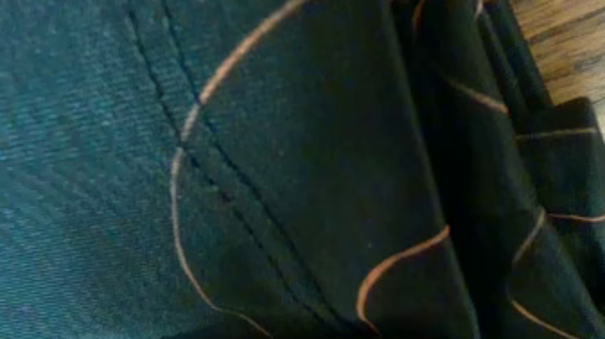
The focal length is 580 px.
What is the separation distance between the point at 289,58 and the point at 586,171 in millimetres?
37

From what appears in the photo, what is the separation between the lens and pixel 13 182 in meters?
0.079

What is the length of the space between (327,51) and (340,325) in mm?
36

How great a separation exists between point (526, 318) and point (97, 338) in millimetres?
60

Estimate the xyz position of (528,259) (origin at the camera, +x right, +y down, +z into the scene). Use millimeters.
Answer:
(28, 11, 67)

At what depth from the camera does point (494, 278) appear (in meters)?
0.070

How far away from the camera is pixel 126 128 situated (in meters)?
0.073

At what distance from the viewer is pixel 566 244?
69mm

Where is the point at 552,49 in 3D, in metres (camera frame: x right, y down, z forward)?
(0.028, -0.014, 0.063)

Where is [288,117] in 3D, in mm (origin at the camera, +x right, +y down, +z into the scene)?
(-1, -6, 69)

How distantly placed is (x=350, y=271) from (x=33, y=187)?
41 mm

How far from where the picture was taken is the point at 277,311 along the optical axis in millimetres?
80

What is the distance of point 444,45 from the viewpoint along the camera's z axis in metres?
0.062

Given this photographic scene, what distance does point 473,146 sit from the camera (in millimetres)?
65

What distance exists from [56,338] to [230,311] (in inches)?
1.03

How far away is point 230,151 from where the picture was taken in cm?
7.2

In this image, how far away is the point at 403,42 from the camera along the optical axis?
0.209 ft
